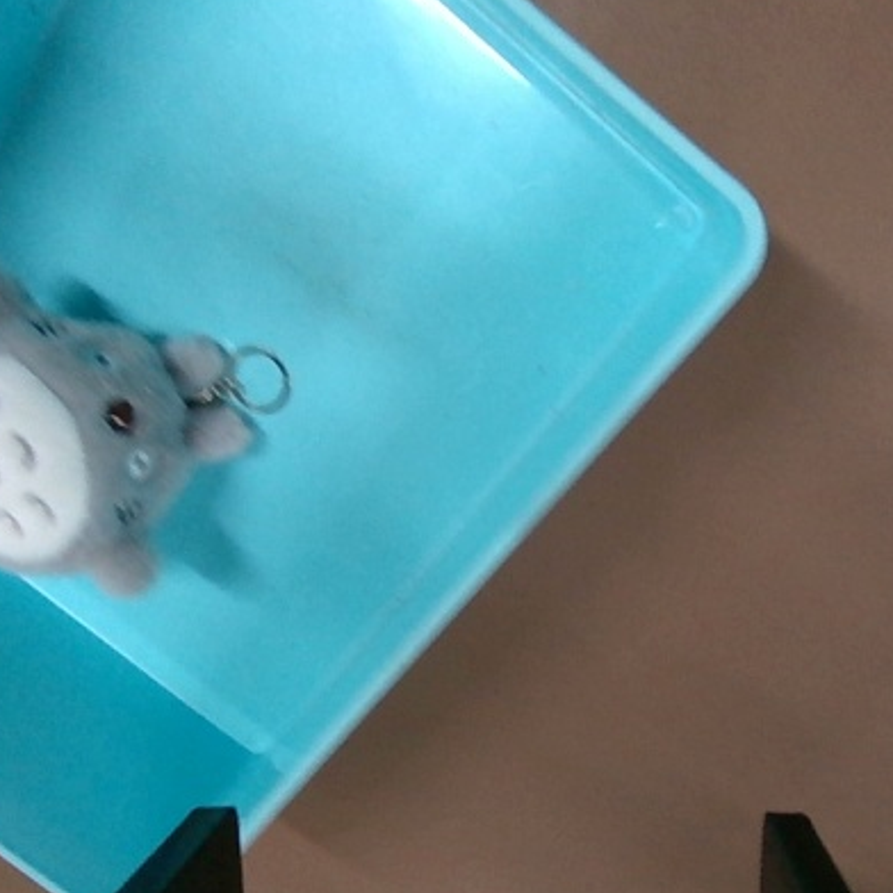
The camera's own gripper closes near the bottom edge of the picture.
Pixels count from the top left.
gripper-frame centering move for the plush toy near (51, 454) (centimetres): left by 15, up by 7
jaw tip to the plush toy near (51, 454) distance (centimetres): 21
